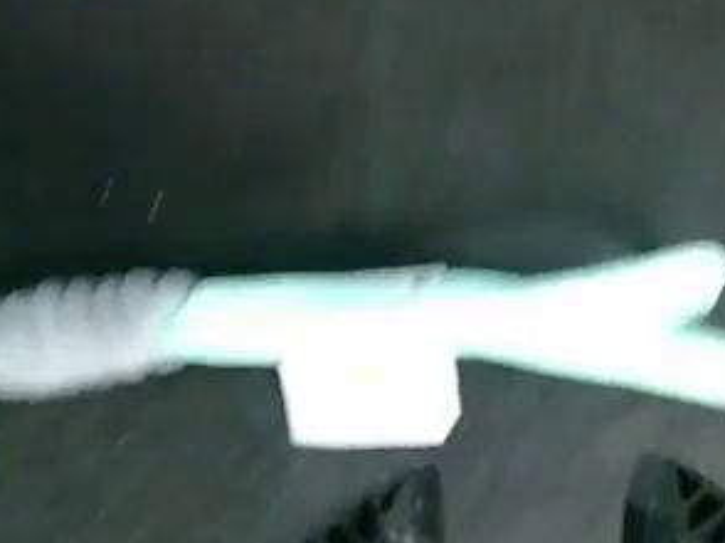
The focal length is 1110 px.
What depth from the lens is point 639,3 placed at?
0.717 feet

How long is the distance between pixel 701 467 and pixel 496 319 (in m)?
0.053

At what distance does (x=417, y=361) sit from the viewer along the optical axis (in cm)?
21.7

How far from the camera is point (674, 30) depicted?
219 millimetres

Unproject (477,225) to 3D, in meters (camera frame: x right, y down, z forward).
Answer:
(0.022, -0.009, 0.218)

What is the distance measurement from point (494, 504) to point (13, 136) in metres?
0.114

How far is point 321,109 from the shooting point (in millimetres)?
218

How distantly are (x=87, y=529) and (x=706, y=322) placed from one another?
12.8 cm

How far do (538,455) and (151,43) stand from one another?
0.354ft

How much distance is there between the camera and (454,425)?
0.716ft

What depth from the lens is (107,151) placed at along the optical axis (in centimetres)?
21.9

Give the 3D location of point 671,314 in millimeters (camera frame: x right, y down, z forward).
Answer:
(61, 8, 216)

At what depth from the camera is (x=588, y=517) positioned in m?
0.218

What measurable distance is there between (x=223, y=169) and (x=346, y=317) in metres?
0.037

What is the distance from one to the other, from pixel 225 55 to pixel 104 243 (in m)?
0.042

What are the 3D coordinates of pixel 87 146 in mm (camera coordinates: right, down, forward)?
(-50, -23, 219)

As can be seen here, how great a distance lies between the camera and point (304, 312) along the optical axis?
8.45 inches

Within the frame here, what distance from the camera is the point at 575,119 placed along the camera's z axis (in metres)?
0.218
